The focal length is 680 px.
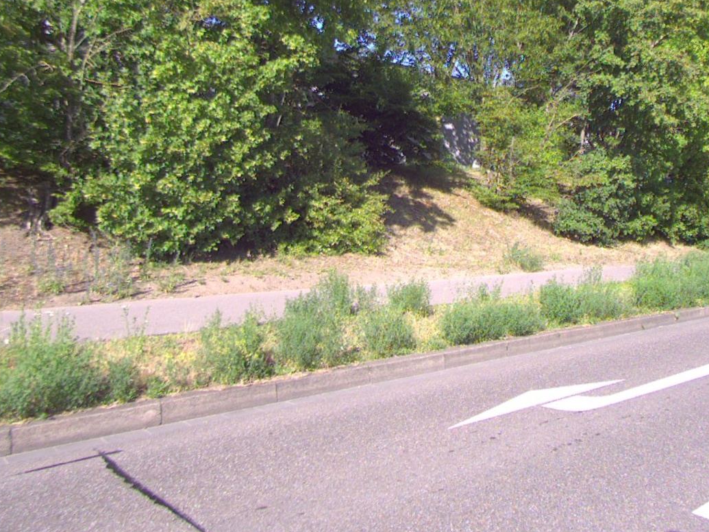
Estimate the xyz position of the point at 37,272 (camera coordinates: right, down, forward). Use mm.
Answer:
(-3999, 69, 8752)

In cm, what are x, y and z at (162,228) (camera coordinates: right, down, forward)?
(-285, -54, 1020)

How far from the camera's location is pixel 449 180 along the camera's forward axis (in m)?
19.4

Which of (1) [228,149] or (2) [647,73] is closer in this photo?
(1) [228,149]

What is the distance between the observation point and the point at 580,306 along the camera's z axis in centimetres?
864

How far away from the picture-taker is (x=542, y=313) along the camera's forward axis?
8.80m

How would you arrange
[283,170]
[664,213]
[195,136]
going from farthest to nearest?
1. [664,213]
2. [283,170]
3. [195,136]

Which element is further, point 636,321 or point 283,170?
point 283,170

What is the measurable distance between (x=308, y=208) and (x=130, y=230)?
3447 mm

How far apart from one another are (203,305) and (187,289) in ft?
3.93

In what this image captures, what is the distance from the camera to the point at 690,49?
15.6 metres

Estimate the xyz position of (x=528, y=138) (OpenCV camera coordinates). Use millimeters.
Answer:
(5039, -3554, 19340)

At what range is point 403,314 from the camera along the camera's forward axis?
7268mm

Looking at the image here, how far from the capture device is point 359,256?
1291 cm

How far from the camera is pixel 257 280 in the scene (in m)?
10.7

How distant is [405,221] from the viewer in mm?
15488

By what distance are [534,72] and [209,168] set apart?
14115 mm

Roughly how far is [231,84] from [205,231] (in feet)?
7.45

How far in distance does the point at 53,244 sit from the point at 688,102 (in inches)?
584

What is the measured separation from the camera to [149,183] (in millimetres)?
9979

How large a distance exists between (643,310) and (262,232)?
21.3 ft

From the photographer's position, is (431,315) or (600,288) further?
(600,288)

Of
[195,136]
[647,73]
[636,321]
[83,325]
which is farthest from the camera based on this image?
[647,73]
